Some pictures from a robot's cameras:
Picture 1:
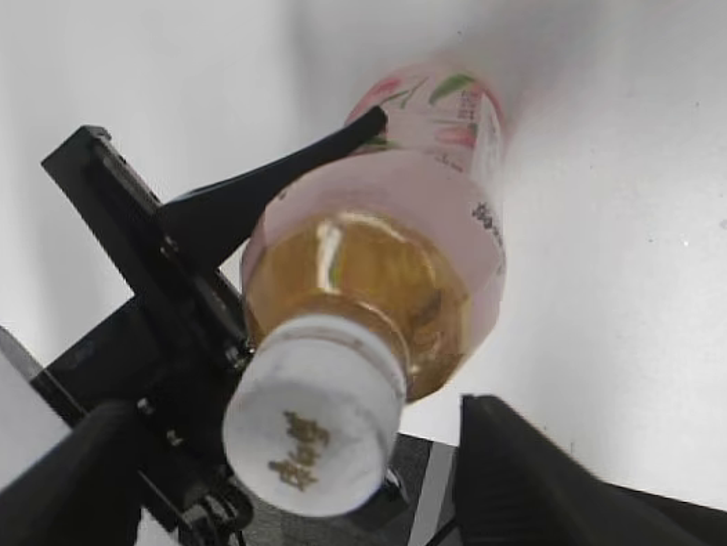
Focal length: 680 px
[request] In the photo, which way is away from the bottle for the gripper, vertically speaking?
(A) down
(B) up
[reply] (A)
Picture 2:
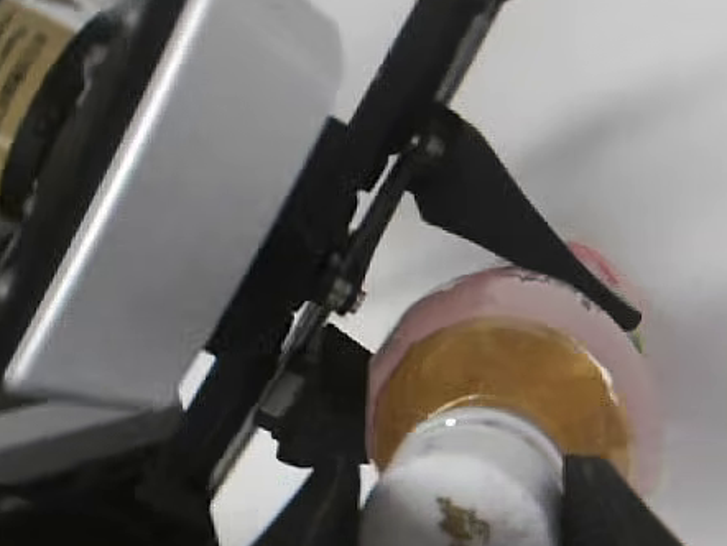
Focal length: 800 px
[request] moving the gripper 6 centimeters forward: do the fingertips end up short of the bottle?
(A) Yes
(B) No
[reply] (B)
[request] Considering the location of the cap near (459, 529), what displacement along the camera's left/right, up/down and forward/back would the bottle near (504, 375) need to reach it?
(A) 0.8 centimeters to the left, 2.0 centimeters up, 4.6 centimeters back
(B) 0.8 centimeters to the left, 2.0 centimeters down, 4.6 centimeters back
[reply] (B)
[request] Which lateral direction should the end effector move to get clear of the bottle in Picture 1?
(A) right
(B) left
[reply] (B)
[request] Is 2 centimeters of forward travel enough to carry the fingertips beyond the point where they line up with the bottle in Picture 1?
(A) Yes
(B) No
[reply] (B)
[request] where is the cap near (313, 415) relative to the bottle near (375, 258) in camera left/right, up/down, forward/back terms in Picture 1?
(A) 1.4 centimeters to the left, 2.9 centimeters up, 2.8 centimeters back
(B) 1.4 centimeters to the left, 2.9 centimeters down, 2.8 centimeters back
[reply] (B)
